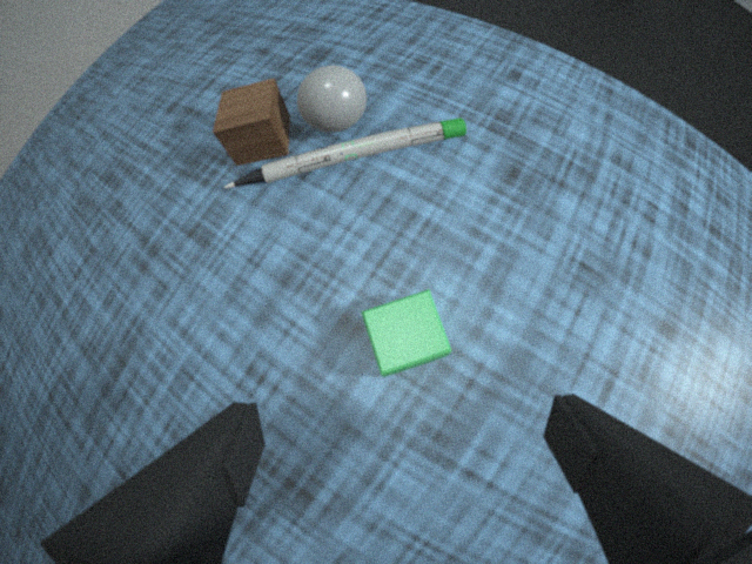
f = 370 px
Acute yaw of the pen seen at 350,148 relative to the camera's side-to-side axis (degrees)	12
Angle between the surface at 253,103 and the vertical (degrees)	90
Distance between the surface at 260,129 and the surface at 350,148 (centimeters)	5.1
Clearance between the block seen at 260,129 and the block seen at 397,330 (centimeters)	11.0
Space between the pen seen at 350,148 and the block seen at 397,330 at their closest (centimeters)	8.6
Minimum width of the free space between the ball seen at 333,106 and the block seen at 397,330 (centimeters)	10.3
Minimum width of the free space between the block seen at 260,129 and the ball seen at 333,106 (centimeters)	1.1
